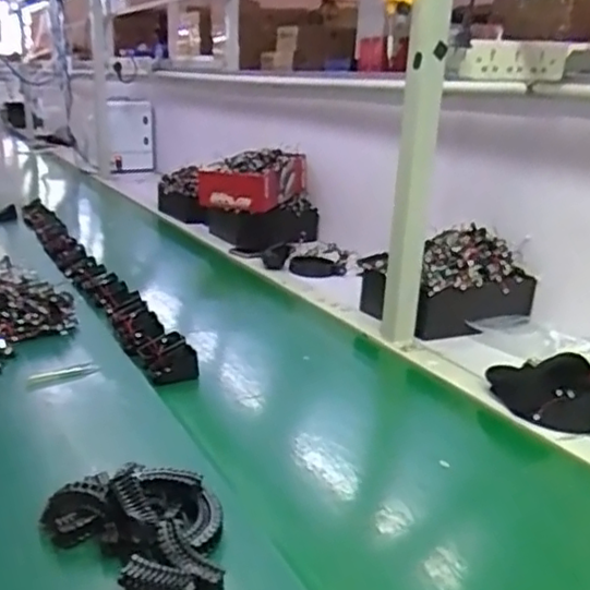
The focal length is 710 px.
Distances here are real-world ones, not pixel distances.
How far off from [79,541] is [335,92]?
1570mm

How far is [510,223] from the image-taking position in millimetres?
1316

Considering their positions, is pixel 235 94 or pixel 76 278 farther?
pixel 235 94

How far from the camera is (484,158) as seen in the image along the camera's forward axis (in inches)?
52.01

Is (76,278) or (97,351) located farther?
(76,278)

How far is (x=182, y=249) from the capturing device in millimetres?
1996

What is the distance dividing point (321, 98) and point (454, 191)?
27.96 inches

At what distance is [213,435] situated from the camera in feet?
3.137

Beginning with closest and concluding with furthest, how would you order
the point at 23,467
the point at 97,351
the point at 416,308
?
the point at 23,467
the point at 97,351
the point at 416,308

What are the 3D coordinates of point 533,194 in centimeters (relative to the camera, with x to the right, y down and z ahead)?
(39.6, -16.4, 127.6)

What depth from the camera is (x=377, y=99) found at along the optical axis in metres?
1.947

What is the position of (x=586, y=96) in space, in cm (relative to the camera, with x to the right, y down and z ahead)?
(42.7, -29.0, 115.7)

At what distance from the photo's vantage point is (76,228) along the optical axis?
2.219m

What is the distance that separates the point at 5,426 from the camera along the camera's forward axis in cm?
83.1

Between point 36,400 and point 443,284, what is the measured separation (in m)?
0.668

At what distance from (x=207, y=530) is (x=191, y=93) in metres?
2.300

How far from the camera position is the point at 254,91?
87.90 inches

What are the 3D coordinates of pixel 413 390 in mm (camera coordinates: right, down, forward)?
(192, 158, 1176)

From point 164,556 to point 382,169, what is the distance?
1.565 meters

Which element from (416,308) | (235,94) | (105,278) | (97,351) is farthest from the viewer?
(235,94)

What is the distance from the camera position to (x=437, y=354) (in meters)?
1.129

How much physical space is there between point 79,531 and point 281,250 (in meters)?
1.138

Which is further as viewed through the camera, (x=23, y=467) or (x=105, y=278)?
(x=105, y=278)
